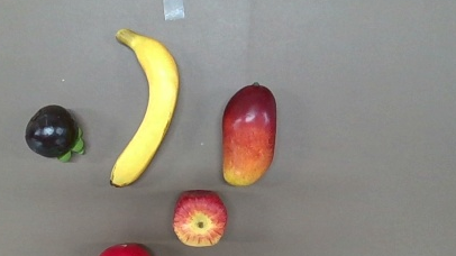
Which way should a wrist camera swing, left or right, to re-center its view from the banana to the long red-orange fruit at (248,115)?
right
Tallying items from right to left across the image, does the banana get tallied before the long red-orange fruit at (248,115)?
no
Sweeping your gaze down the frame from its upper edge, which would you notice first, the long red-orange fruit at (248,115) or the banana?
the banana
